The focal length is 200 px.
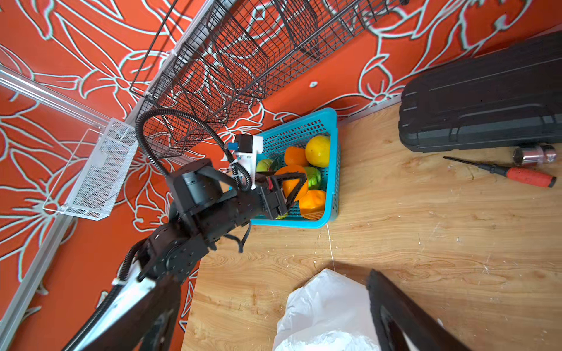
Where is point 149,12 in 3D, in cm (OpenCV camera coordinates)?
(-23.9, -28.2, 37.5)

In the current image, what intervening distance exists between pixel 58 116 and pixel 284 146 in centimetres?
69.3

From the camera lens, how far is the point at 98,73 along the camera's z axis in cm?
51.1

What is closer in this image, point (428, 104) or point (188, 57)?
point (428, 104)

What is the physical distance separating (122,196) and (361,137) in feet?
2.544

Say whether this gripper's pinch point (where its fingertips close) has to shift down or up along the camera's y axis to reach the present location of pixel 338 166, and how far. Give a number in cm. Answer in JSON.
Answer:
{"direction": "up", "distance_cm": 5.8}

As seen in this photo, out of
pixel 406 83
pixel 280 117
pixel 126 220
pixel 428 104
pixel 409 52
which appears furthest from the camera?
pixel 126 220

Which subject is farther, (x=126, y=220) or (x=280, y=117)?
(x=126, y=220)

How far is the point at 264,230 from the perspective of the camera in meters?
0.600

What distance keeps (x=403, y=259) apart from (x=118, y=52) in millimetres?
719

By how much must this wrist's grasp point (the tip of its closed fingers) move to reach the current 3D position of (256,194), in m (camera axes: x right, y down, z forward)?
(-0.031, -0.011, 0.252)

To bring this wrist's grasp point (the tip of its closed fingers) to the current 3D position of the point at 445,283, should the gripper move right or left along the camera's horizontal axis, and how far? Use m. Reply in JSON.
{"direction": "right", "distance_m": 0.264}

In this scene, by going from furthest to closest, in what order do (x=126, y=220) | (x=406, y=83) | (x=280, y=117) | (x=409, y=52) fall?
(x=126, y=220), (x=280, y=117), (x=406, y=83), (x=409, y=52)

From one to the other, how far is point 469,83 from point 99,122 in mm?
958

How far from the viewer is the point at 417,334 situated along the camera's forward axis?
0.063 meters

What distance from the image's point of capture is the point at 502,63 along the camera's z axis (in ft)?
0.983

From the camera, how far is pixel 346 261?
0.410 meters

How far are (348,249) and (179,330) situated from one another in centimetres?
68.5

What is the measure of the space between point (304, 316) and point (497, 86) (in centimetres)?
48.9

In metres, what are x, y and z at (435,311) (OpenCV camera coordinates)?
(0.245, 0.202, 0.299)

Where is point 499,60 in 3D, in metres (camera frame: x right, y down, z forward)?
(0.347, -0.158, 0.304)

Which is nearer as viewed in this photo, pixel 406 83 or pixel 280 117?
pixel 406 83

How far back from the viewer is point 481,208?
0.306 metres

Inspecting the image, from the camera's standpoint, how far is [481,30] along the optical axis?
14.07 inches

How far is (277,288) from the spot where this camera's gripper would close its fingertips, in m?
0.463

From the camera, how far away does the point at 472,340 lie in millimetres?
266

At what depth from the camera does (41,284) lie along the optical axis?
1.644 ft
